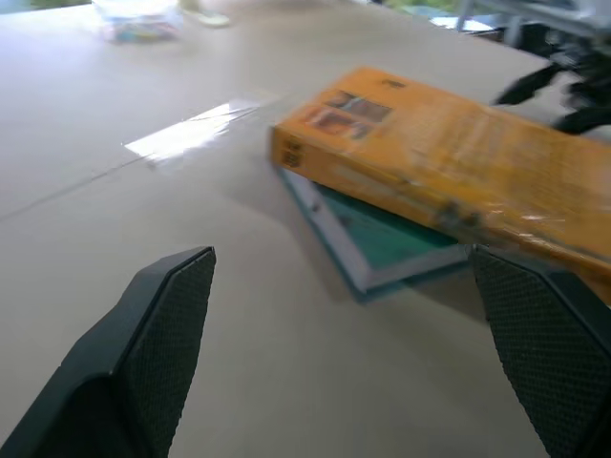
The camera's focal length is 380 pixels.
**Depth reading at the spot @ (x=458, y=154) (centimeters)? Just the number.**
26.1

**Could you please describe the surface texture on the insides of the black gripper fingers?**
The inner surfaces have a fine, mesh-like texture.

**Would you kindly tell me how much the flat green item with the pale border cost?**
Sorry, I can't tell its price.

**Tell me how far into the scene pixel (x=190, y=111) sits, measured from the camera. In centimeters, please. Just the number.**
35.6

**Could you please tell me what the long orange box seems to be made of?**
It seems to be made of cardboard.

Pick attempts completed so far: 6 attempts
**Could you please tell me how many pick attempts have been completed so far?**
6 attempts

